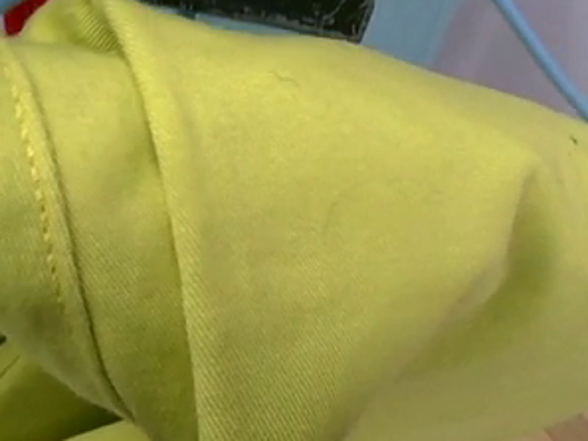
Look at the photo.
Question: please estimate depth for the yellow-green trousers at pixel <335, 264>
In m, please.
Answer: 0.096 m

Question: Is the spot at pixel <470, 277> less than 0.2 m out from the lens? Write 1 for yes and 0 for no.
Answer: 1

Question: As seen in the photo, which lies farther from the camera: the spot at pixel <501, 165> or the spot at pixel <94, 107>?
Answer: The spot at pixel <501, 165>

Question: Could you estimate how far the spot at pixel <321, 218> is from the camera, in m?
Answer: 0.097 m

Question: Tell me the distance from the camera to the spot at pixel <117, 186>. In m, please.
Answer: 0.086 m

